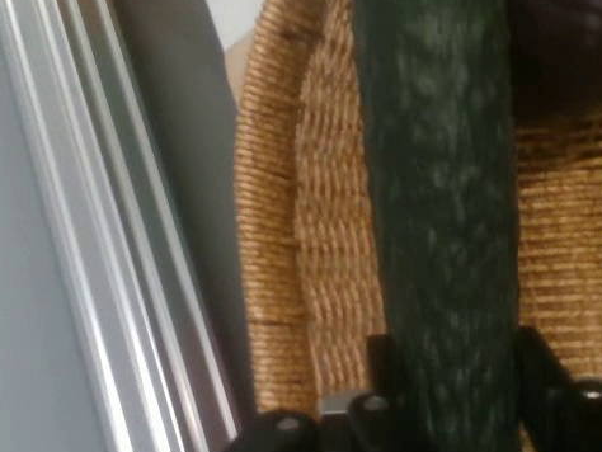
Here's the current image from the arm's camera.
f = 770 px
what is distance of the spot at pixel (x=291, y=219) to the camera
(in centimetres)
26.4

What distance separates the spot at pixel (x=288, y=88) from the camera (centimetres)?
26.4

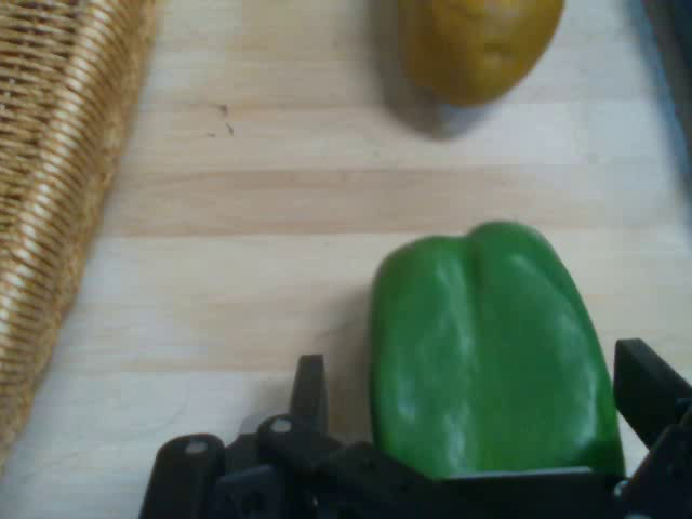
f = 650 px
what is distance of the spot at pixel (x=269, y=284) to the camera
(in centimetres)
22.9

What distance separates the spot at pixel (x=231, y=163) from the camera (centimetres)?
23.8

